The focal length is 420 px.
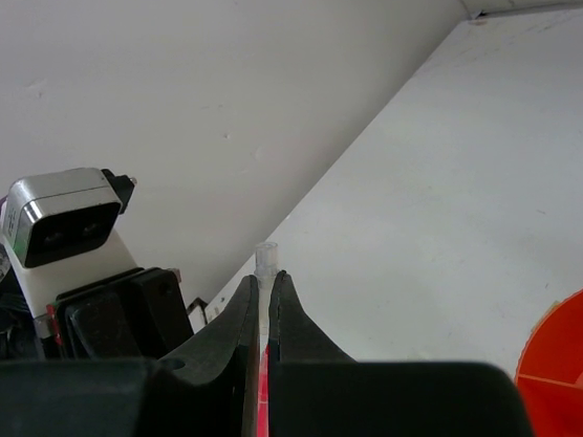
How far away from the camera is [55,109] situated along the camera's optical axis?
24.76 inches

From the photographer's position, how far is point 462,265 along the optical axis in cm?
42.3

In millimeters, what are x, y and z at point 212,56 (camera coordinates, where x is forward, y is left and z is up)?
(663, 126, 258)

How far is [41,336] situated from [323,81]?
63.4 centimetres

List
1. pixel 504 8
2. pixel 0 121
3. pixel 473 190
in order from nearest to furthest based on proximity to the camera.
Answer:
pixel 473 190 < pixel 0 121 < pixel 504 8

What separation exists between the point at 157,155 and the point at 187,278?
9.39 inches

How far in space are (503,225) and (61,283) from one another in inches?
15.52

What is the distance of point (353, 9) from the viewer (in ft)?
2.28

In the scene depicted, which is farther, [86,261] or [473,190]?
[473,190]

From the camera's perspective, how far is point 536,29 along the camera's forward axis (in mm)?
569

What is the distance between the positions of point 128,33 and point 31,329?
1.709 feet

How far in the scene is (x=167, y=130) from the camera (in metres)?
0.68

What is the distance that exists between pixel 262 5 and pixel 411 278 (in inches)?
18.93

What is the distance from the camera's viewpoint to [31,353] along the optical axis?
0.23 meters

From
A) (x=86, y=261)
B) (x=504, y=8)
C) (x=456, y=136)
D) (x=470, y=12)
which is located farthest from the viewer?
(x=470, y=12)

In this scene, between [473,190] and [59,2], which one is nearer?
[473,190]

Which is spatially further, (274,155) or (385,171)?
(274,155)

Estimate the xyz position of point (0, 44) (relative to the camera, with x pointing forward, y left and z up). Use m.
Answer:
(0.582, 0.413, 0.247)

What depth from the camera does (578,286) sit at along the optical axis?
1.094ft

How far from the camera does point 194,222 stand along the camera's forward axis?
0.75 m

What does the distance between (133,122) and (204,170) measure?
13.8 centimetres

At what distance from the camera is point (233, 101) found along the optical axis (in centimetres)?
69.5

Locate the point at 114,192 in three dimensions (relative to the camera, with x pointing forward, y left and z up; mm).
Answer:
(195, 84, 12)
